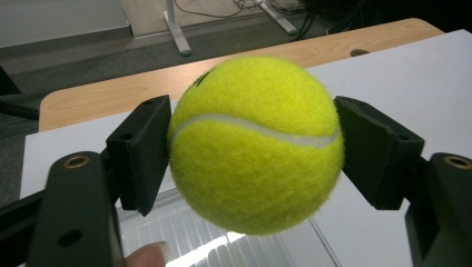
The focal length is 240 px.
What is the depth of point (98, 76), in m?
1.335
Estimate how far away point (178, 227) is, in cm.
22.5
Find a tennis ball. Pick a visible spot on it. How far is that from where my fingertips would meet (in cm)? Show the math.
Where the fingertips would meet: at (246, 123), depth ≈ 10.8 cm
Tennis ball: at (256, 148), depth ≈ 7.5 cm
Forward = object depth - fingertip depth = 7.5 - 10.8 = -3.3 cm
Right of the fingertips ≈ 0.2 cm
Down from the fingertips ≈ 0.9 cm
Straight-line distance = √(forward² + right² + down²) = √((-3.3)² + 0.2² + 0.9²) = 3.4 cm
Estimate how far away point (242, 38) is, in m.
1.674
